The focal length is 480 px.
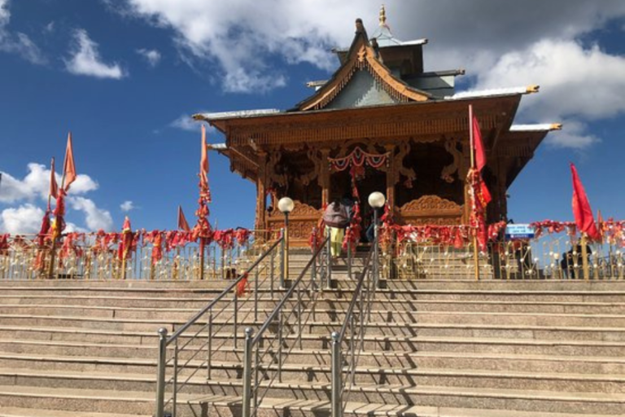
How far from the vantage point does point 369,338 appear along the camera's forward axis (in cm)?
738

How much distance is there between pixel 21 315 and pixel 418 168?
1345 cm

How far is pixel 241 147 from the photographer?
16.3 m

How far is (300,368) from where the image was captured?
6797 millimetres

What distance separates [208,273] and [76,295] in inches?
116

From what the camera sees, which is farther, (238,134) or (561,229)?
(238,134)

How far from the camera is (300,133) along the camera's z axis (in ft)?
50.0

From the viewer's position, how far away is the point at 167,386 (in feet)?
22.0

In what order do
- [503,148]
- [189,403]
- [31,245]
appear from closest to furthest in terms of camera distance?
[189,403] < [31,245] < [503,148]

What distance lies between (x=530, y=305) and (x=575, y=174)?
141 inches

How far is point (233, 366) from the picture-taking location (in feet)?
23.1

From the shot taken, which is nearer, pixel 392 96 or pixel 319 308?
pixel 319 308

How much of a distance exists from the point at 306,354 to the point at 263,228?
8586mm

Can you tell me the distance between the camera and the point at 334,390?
16.2 ft

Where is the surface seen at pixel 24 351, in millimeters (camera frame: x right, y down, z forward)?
(-5021, 2486, 8422)

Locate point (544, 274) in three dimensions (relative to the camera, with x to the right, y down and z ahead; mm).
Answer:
(5072, 1430, 10562)

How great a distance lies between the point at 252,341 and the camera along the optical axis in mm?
5211

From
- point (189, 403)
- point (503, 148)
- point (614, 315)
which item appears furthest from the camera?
point (503, 148)

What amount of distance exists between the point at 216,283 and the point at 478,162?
622 cm

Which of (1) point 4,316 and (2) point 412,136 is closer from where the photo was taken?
(1) point 4,316

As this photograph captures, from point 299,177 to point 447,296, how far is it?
11.1 metres

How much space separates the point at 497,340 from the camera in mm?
7305

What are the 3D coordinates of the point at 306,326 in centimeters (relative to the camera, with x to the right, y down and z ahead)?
(-10, 192, 792)
